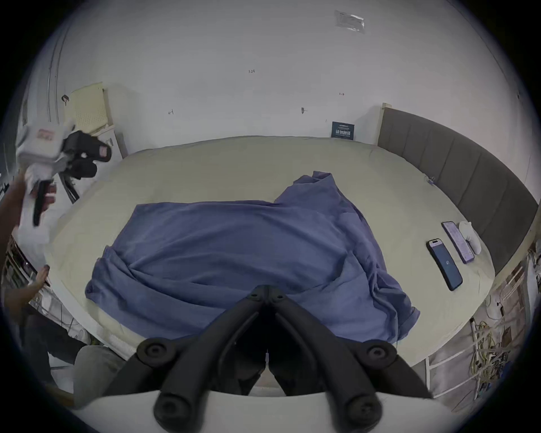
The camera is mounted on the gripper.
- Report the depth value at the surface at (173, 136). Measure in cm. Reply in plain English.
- In camera coordinates, the surface at (173, 136) has a depth of 101.1 cm.
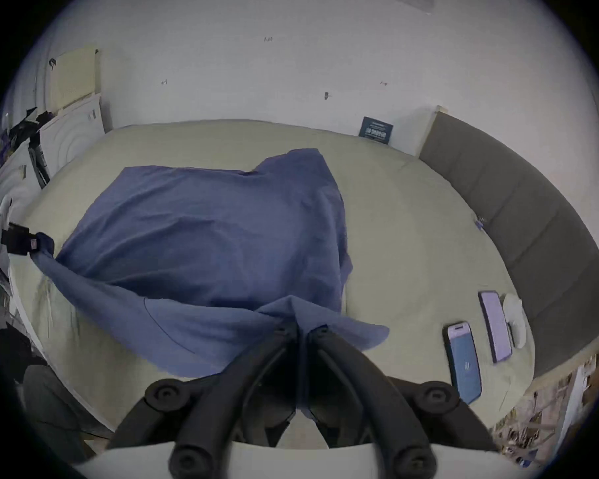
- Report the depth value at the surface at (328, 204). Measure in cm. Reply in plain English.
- In camera coordinates, the surface at (328, 204) has a depth of 34.0 cm.
